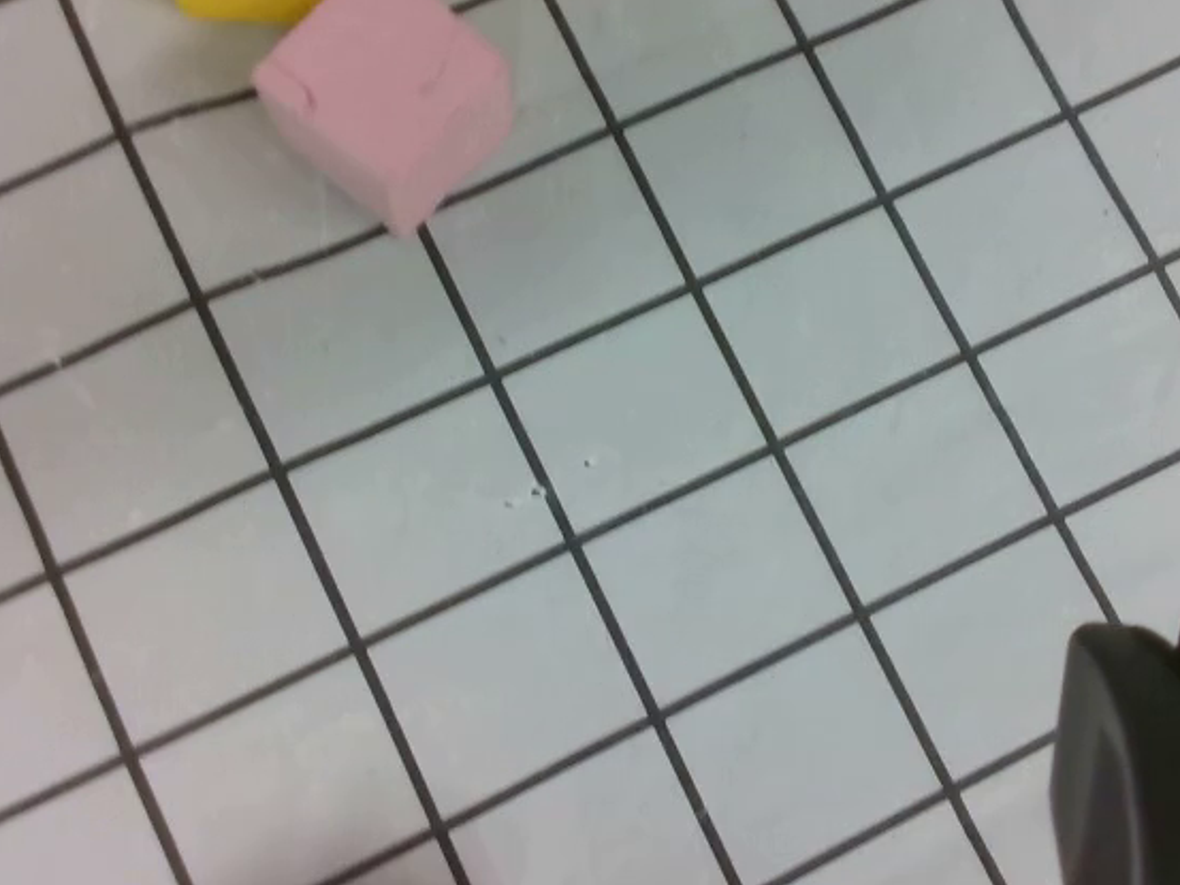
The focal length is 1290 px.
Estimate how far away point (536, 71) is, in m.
0.288
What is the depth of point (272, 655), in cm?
26.2
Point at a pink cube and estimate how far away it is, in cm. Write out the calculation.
Location: (383, 88)
Endpoints: (310, 14), (467, 171)
Apparent span = √((467 − 310)² + (171 − 14)²) = 222 px
Actual span ≈ 4.3 cm
Distance = focal length × actual span ÷ apparent span = 1290 × 4.3 ÷ 222 = 25.0 cm
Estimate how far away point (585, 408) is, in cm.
27.5
